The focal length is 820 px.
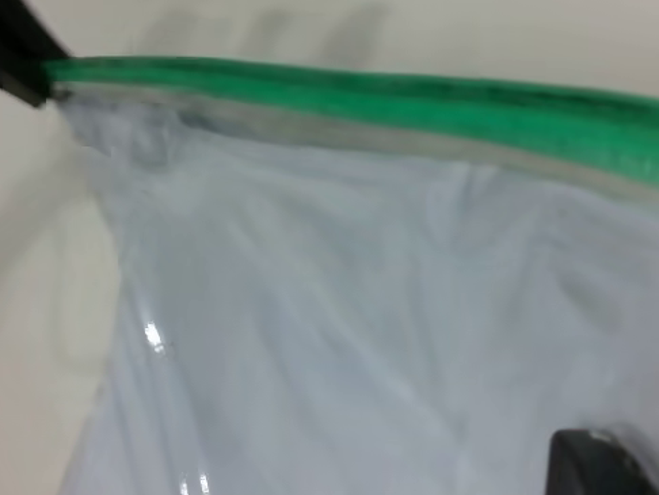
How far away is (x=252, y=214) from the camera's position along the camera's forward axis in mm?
308

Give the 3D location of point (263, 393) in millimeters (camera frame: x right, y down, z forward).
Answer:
(-22, 49, 275)

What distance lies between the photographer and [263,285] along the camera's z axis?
292 mm

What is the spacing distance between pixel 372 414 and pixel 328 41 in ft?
0.600

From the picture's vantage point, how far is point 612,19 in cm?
28.1

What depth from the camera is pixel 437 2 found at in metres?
0.333

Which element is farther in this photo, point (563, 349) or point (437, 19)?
point (437, 19)

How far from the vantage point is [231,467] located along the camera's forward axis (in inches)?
10.70

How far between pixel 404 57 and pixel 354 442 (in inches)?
6.31

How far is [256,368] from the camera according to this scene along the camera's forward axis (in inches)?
11.08

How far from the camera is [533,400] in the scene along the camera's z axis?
22.1 cm

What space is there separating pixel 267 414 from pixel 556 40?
16.2cm

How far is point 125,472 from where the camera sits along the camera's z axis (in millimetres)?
300

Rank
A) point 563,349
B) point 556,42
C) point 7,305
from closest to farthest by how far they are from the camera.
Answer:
point 563,349, point 556,42, point 7,305

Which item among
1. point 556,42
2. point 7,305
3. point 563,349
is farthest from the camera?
point 7,305

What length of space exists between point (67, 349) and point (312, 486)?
181 millimetres

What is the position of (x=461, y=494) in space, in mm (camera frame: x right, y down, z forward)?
(36, 67, 224)

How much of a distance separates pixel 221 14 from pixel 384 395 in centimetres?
25.0

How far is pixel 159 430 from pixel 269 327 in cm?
5.7

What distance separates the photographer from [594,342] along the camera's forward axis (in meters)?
0.216

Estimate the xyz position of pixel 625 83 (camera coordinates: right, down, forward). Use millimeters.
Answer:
(94, -52, 268)

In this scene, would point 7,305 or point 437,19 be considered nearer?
point 437,19

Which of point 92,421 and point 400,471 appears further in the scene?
point 92,421
